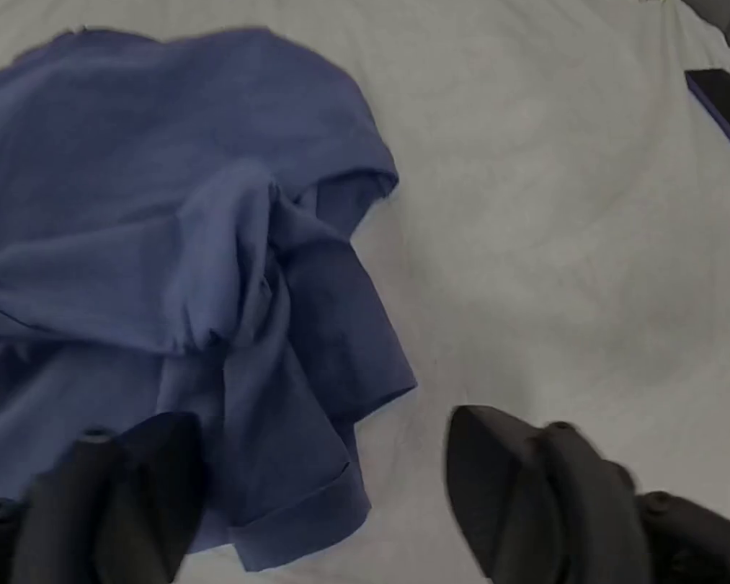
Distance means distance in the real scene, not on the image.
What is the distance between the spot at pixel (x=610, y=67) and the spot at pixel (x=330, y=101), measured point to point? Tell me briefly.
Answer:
Just about 24.2 cm.
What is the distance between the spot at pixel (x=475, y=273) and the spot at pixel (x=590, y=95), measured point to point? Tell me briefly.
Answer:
Just about 17.3 cm.
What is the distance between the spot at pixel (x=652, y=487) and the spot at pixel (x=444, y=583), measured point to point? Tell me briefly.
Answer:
Just about 9.1 cm.
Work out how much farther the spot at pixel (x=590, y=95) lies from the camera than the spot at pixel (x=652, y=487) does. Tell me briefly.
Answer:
The spot at pixel (x=590, y=95) is farther by 9.8 cm.
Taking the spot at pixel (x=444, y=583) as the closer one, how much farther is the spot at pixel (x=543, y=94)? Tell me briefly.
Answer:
10.9 cm.
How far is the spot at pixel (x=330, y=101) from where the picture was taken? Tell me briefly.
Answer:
The camera is 15.3 cm from the spot at pixel (x=330, y=101).
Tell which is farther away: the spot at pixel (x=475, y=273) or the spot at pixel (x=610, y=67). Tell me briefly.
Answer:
The more distant is the spot at pixel (x=610, y=67).
